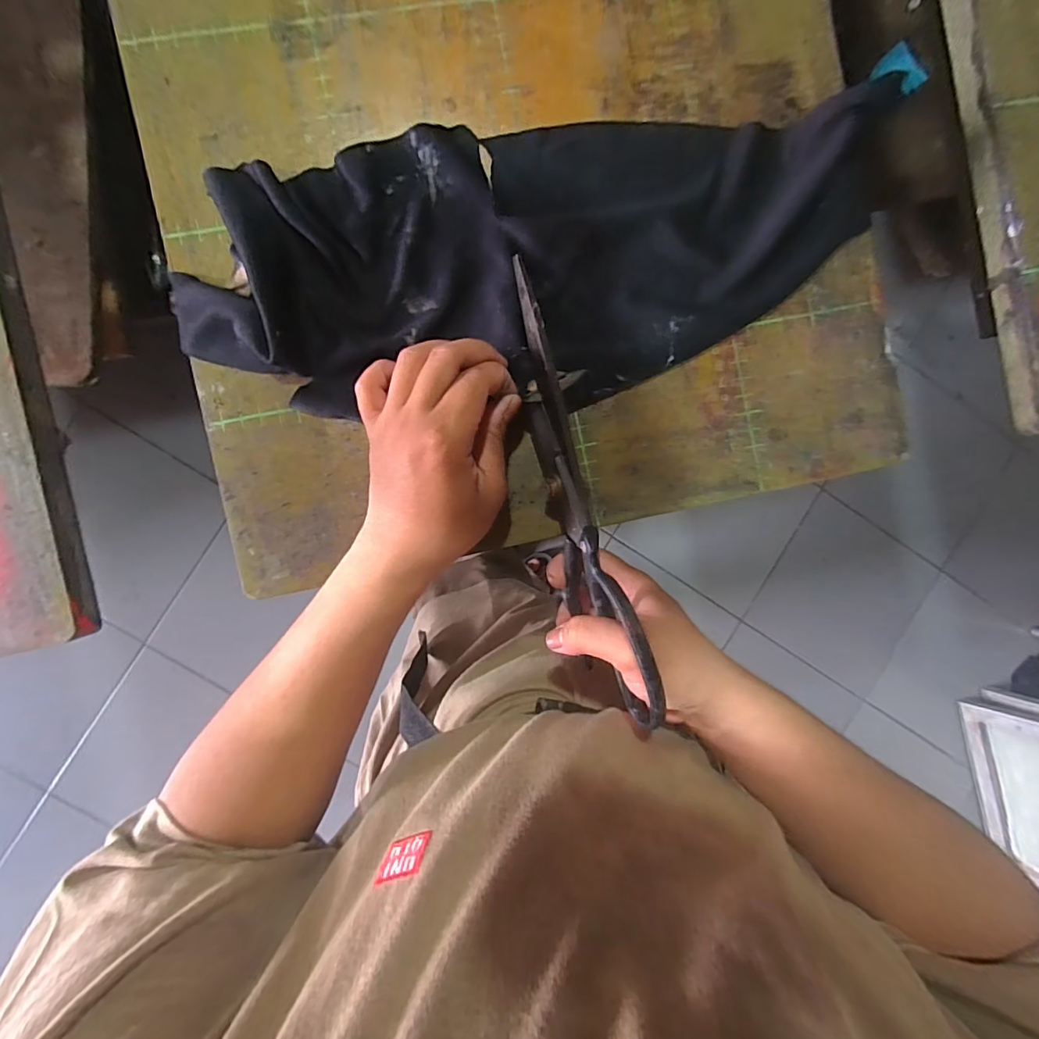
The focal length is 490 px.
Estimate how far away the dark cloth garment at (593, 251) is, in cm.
26.9
